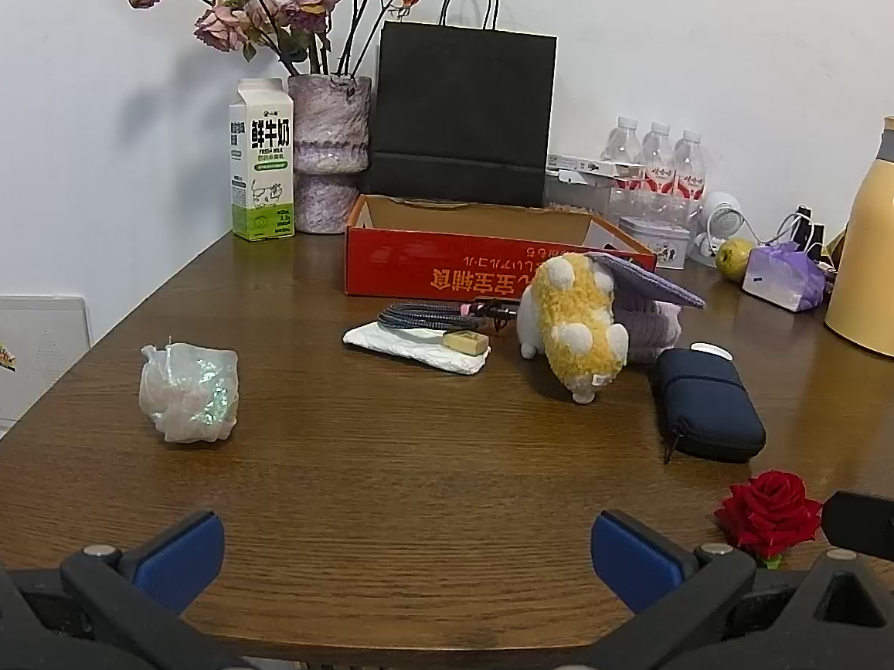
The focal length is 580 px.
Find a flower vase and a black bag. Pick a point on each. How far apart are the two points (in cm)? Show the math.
Flower vase: pixel (331, 107), depth ≈ 76.1 cm
Black bag: pixel (464, 100), depth ≈ 77.0 cm
Offset in the image plane ≈ 19.2 cm
Depth offset = 77.0 - 76.1 = 0.9 cm
Total distance = sqrt(offset in the image plane^2 + depth offset^2) = sqrt(19.2^2 + 0.9^2) = 19.2 cm
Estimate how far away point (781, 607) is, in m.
0.078
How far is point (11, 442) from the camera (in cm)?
31.5
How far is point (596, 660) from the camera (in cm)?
6.4
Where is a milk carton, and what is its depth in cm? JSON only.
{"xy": [263, 208], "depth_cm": 78.9}
